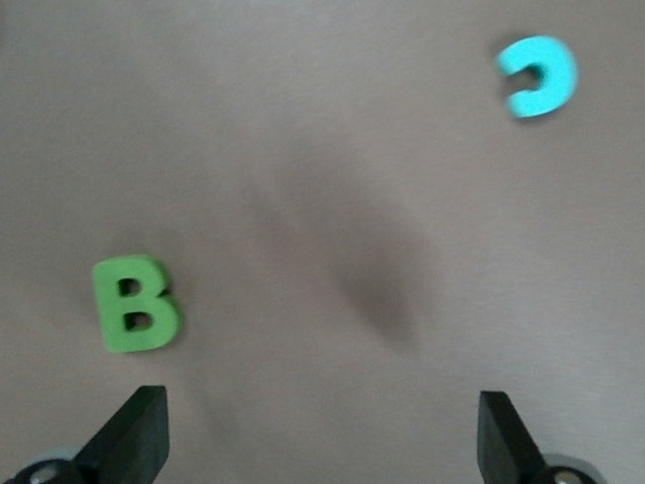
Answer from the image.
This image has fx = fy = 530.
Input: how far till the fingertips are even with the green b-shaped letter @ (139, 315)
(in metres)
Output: About 0.016 metres
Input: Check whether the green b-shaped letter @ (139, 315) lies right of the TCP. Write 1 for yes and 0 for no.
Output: 0
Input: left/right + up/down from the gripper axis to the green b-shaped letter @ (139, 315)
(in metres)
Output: 0.063 metres left, 0.027 metres up
